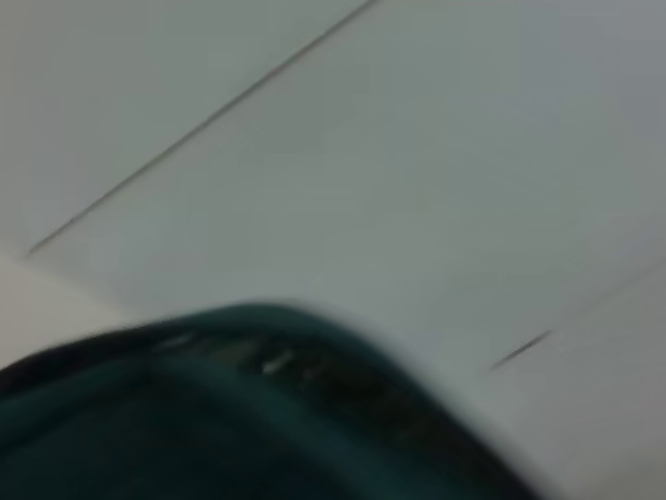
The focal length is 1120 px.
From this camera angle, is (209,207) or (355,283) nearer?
(209,207)

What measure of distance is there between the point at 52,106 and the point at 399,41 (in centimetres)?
16.3

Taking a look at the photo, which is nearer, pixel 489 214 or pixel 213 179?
pixel 213 179

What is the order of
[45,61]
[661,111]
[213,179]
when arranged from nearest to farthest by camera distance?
[45,61] < [213,179] < [661,111]

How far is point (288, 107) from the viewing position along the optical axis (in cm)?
53.2

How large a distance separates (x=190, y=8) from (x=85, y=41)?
4.6 cm

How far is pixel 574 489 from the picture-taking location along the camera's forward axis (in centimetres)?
102.7

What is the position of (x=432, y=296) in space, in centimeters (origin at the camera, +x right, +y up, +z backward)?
(6.2, -2.9, -70.3)

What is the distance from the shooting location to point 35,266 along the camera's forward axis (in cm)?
55.0

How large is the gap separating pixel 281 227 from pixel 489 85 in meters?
0.133

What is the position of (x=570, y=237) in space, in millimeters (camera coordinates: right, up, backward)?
(148, 8, -706)

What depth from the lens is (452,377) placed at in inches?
31.17

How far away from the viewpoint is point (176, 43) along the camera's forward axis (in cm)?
47.7

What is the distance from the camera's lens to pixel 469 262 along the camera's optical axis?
688 millimetres

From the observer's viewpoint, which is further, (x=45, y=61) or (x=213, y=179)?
(x=213, y=179)

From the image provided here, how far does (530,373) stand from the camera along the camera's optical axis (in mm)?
827

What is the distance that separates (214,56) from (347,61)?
0.067 metres

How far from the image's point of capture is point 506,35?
546mm

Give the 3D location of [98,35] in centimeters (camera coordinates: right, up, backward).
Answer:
(-9.7, 8.8, -45.8)

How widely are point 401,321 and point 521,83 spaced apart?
196mm

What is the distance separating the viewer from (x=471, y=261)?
687 mm

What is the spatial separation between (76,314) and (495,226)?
24.8 cm

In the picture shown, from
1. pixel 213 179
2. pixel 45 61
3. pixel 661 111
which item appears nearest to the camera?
pixel 45 61
